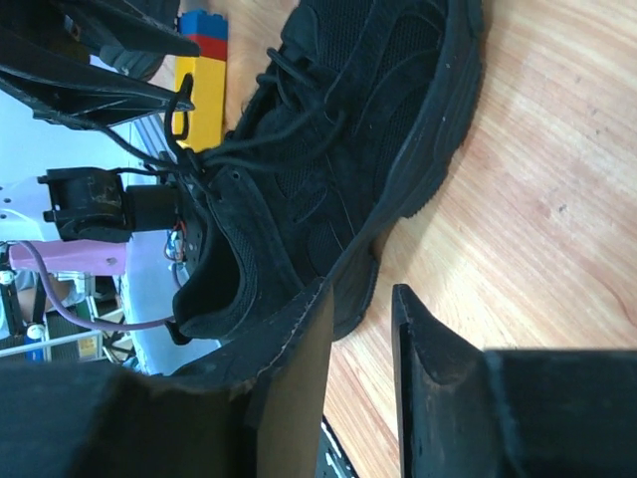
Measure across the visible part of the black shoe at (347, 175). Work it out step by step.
Physical size ≈ 10.7 cm
Edge pixels: (243, 114), (412, 214)
Size in the image = √((412 - 243)² + (214 - 114)²) = 196 px
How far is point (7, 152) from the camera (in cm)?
70.8
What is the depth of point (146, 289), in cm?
81.7
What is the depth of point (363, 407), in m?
0.321
